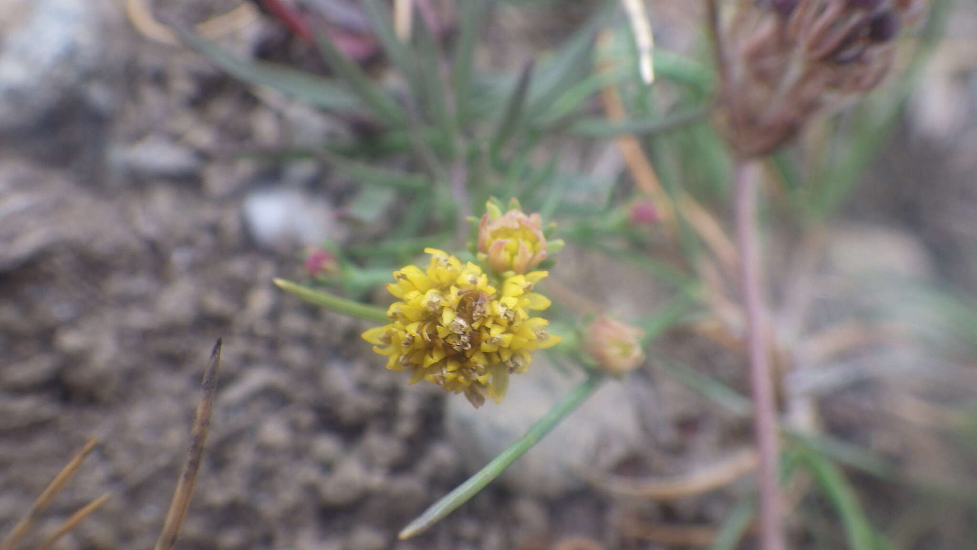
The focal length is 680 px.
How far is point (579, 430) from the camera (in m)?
0.066
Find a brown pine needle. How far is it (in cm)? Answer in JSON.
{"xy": [685, 481], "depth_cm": 6.9}
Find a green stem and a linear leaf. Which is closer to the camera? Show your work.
Green stem: pixel (502, 459), depth ≈ 4.4 cm
Linear leaf: pixel (359, 81), depth ≈ 6.4 cm
Comparison: 4.4 < 6.4
Answer: green stem
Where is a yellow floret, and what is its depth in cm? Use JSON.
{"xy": [462, 327], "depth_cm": 4.2}
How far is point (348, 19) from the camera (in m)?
0.071
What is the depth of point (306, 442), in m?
0.063
